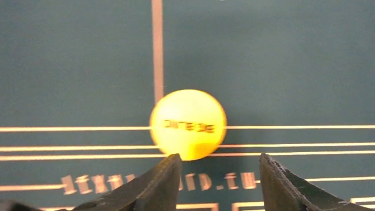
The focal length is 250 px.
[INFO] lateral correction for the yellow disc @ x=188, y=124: Left
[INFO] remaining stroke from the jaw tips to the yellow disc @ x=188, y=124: 2.9 cm
